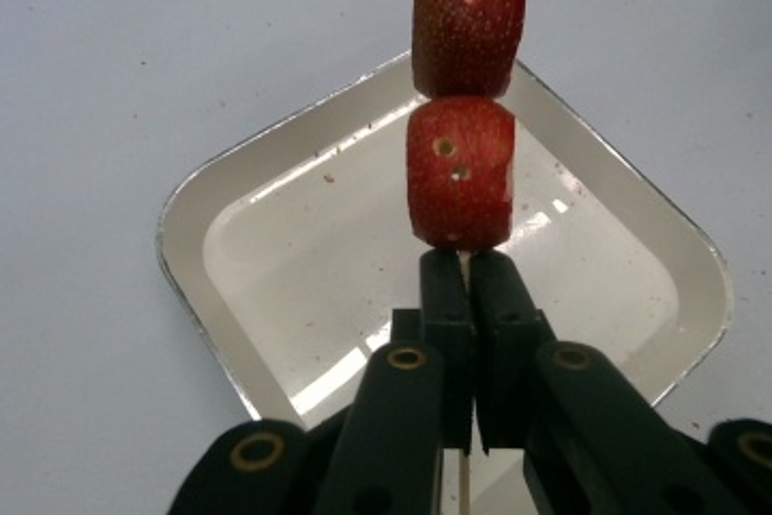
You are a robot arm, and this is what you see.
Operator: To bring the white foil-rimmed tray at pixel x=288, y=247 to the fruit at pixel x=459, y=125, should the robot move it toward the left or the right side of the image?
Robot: right
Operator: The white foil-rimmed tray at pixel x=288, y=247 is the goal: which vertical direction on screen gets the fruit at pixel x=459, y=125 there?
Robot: down
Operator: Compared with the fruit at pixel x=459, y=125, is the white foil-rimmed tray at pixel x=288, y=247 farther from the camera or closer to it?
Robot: farther
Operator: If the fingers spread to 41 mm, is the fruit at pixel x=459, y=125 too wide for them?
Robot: nope
